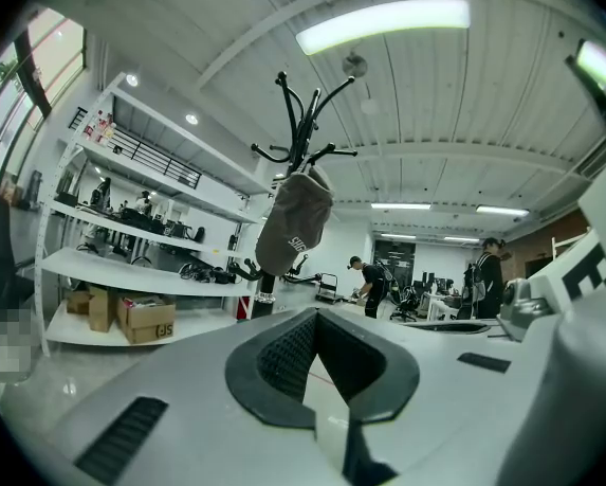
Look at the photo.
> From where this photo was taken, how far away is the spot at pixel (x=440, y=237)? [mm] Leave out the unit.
3933
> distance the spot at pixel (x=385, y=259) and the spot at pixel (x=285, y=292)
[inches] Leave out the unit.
134.8
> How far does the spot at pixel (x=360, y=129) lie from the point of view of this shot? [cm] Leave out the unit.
168.2
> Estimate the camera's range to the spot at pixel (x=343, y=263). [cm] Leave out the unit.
464.8
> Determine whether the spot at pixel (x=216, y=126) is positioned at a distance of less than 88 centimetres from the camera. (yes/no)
No
